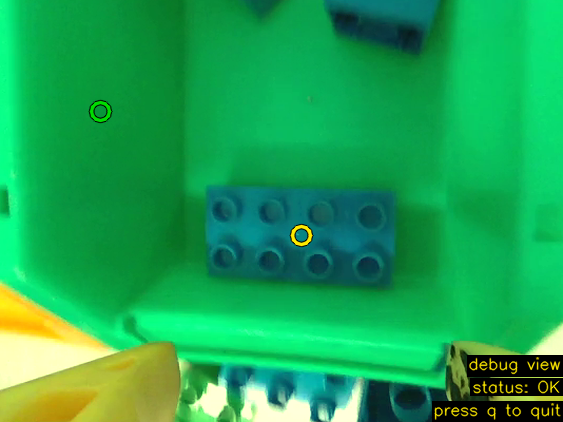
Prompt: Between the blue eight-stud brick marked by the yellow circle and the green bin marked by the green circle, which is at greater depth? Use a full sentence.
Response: Of the blue eight-stud brick marked by the yellow circle and the green bin marked by the green circle, the one sitting further away is the blue eight-stud brick.

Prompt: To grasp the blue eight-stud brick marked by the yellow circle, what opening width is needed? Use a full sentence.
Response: The real-world width of the blue eight-stud brick marked by the yellow circle is close to 0.030 metres.

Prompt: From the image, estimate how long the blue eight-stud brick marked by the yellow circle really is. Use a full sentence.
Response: From one end to the other, the blue eight-stud brick marked by the yellow circle is roughly 0.063 metres.

